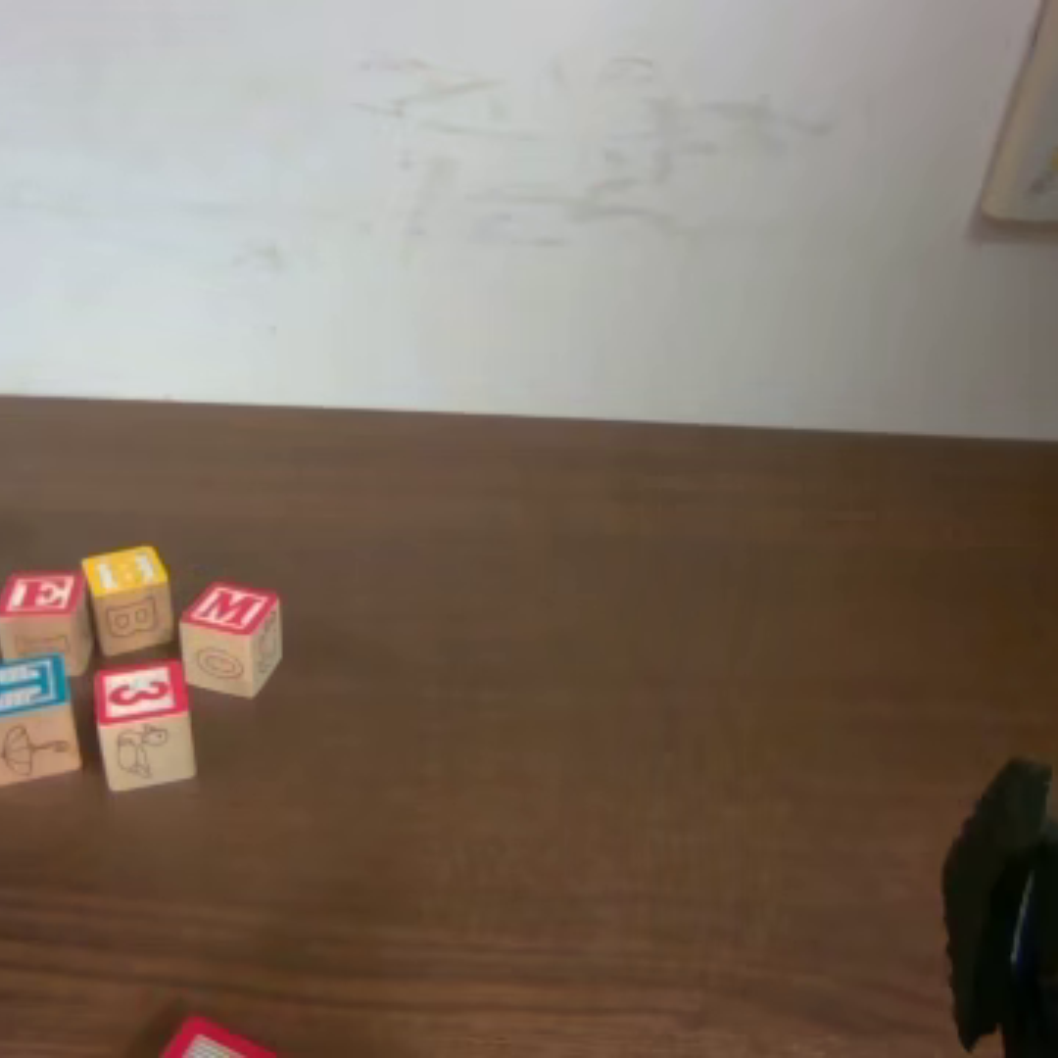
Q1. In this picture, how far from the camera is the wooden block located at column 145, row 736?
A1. About 32 centimeters

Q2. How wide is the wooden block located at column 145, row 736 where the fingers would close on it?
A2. About 3 centimeters

